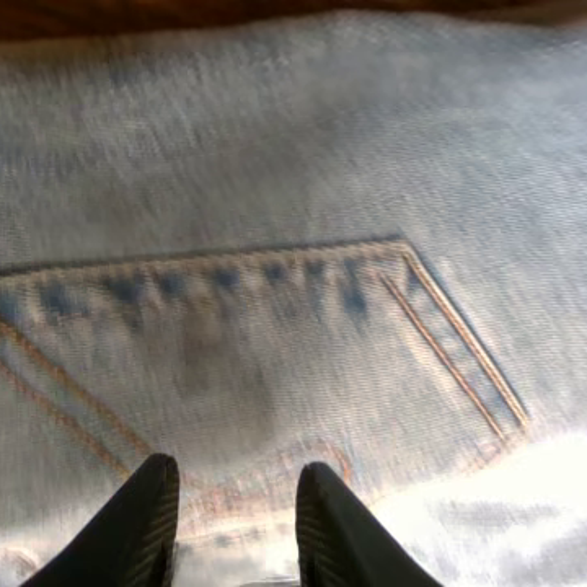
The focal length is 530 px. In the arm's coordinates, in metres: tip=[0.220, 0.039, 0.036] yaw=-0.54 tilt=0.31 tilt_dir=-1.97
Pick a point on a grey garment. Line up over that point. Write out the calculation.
Grey garment: pixel (357, 242)
Where the gripper would land: (231, 358)
Error right in the image ~ 0.026 m
Error up in the image ~ 0.023 m
Image right, in the arm's axes = (cos(yaw), sin(yaw)) = (cos(-0.54), sin(-0.54)) = (0.858, -0.514)
Image up, in the arm's axes = (-sin(yaw), cos(yaw)) = (0.514, 0.858)
Move = error right * image right + error up * image up = 0.026 * (0.858, -0.514) + 0.023 * (0.514, 0.858) = (0.034, 0.006) m
Target = tip + move = (0.220, 0.039) + (0.034, 0.006) = (0.254, 0.045) m
Distance to move = sqrt(0.034**2 + 0.006**2) = 0.035 m
Lined up to begin with (within 0.02 m)? 0.035 >= 0.02, so no
